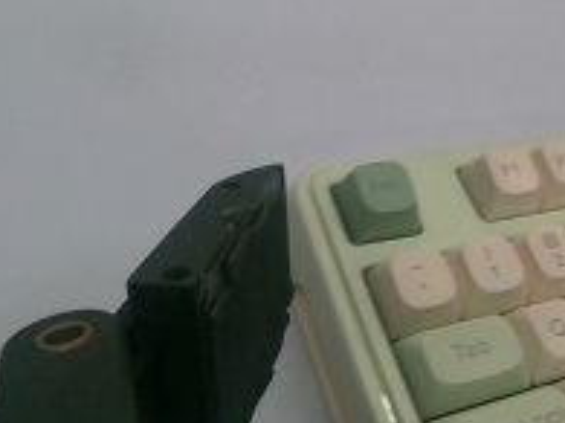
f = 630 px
**Which is at a greater distance from the camera, the spot at pixel column 383, row 375 or the spot at pixel column 265, row 108?**
the spot at pixel column 265, row 108

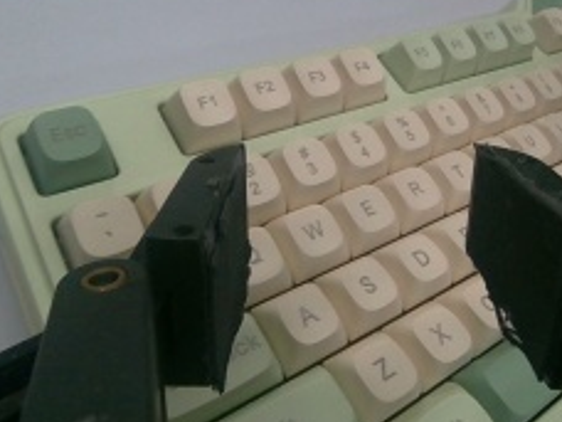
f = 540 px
**Which is at a greater distance from the camera, the spot at pixel column 77, row 72 or the spot at pixel column 117, row 183?**
the spot at pixel column 77, row 72

